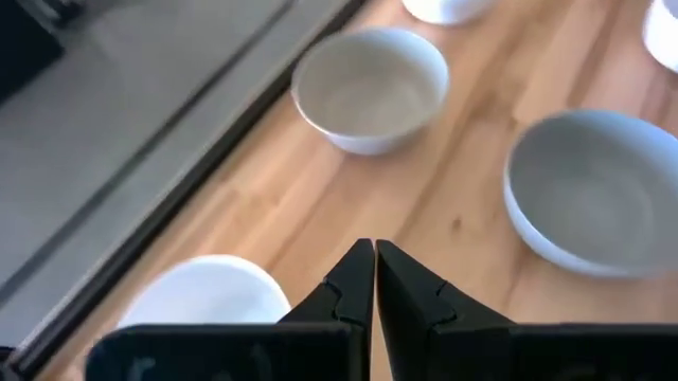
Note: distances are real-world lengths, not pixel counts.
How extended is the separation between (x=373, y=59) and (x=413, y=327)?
0.43 meters

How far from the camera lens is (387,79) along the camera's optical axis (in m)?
0.46

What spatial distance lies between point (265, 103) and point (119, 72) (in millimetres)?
1994

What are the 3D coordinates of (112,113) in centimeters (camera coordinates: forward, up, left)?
(183.2, 43.9, 123.5)

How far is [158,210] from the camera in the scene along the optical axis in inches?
16.08

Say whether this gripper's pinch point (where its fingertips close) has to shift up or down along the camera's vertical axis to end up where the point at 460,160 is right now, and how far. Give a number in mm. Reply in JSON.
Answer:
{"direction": "up", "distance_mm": 59}

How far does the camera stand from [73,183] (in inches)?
64.90

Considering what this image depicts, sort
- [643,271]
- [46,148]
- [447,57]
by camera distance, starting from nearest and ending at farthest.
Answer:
[643,271], [447,57], [46,148]

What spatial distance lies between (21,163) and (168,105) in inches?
31.51

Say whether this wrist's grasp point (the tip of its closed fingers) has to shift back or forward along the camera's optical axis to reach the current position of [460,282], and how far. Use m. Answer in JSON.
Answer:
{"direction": "forward", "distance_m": 0.224}

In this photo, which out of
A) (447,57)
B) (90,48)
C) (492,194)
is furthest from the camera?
(90,48)

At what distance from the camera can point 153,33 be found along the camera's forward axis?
2.07 m

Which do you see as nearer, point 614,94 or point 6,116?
point 614,94

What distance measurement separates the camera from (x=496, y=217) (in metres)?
0.36

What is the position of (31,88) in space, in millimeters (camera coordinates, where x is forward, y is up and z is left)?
(2001, 629, 1830)

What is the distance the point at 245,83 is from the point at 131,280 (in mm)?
1606

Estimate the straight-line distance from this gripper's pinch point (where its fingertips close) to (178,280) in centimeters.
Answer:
26.4

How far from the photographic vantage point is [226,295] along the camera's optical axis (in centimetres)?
33.6

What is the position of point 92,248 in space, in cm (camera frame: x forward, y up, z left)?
(146.3, -22.9, 107.4)

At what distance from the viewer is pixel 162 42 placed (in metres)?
2.03

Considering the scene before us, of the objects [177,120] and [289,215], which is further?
[177,120]

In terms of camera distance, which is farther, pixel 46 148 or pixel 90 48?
pixel 90 48

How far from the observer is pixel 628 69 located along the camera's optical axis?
41.7 centimetres

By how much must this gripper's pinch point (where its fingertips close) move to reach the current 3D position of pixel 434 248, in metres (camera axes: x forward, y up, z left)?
(0.243, -0.036, -0.085)

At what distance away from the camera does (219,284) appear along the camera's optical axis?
0.33 m

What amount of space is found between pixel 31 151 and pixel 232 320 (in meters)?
2.12

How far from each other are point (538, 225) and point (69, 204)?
193.2 cm
